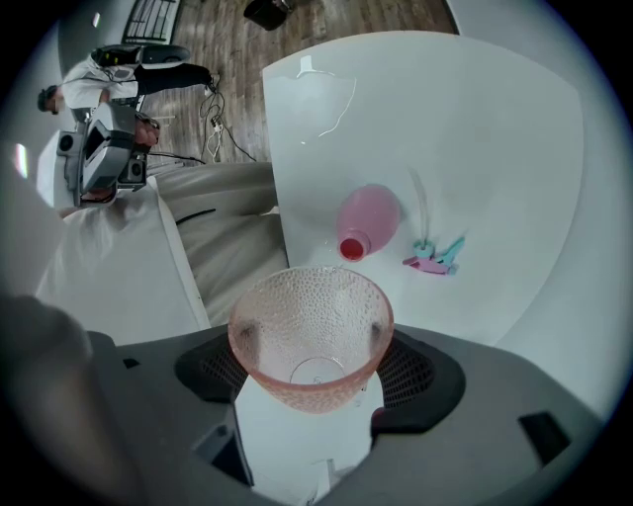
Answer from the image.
Prompt: Now determine: the point at (316, 182) or the dimpled pink cup at (310, 336), which is farther from the camera?
Response: the point at (316, 182)

Prompt: Tell me whether the point at (299, 140) is closer to the camera than the point at (218, 373). (yes/no)
Response: no

Prompt: For this image, determine the depth of the point at (382, 151). Measure in cm.
Response: 18.9 cm

Prompt: State how much farther from the camera the point at (325, 182) is than the point at (416, 232). Measure in cm.
Response: 3.6 cm

Prompt: What distance separates the point at (278, 156) from the camera (cm)?
Response: 26.9 cm

Prompt: Compute the norm of the vector from the point at (278, 156) to the dimpled pink cup at (310, 336). Measure in cm.
Response: 31.1 cm

